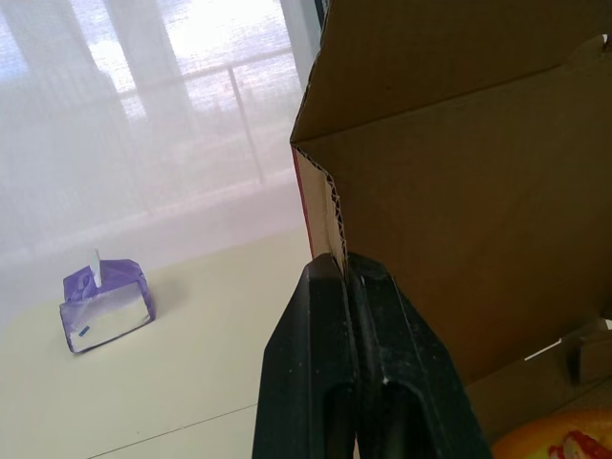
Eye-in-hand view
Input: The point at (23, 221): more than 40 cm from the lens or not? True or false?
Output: true
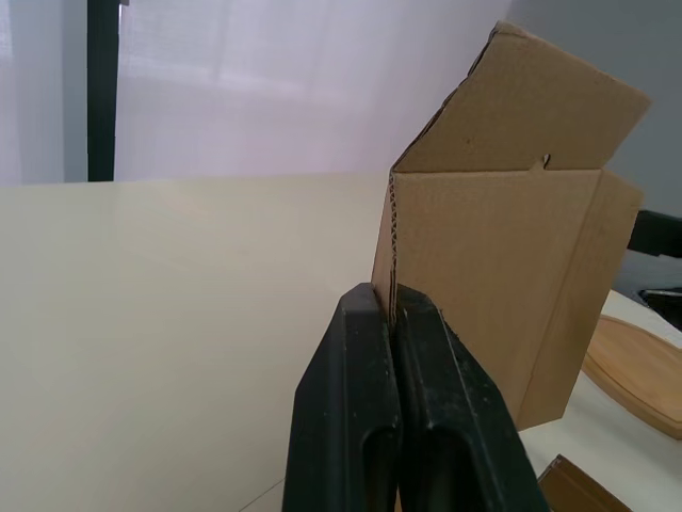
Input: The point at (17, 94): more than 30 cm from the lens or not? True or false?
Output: true
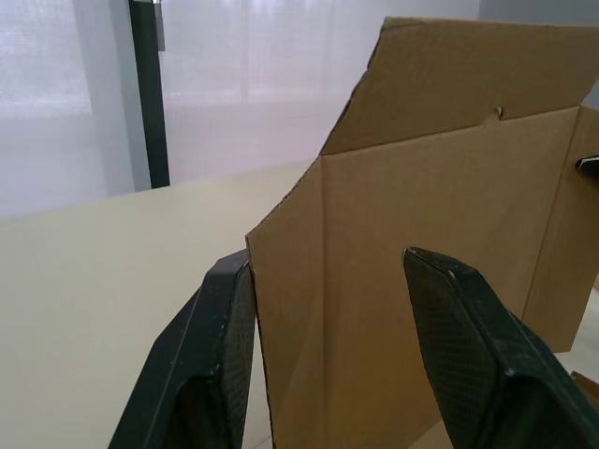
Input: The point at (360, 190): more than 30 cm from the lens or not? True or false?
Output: false
